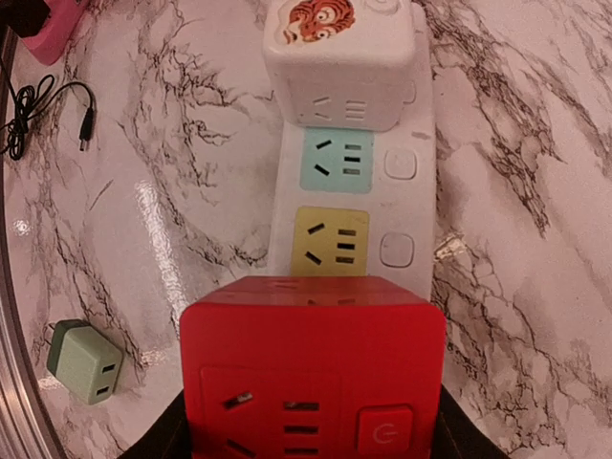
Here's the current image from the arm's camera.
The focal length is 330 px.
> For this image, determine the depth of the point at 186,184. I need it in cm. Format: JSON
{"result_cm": 19.5}
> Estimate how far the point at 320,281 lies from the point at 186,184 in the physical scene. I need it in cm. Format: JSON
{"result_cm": 11.9}
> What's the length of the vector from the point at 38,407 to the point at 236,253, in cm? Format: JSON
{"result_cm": 22.3}
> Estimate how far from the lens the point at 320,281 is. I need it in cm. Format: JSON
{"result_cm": 11.6}
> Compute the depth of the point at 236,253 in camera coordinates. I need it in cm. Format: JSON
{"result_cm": 18.5}
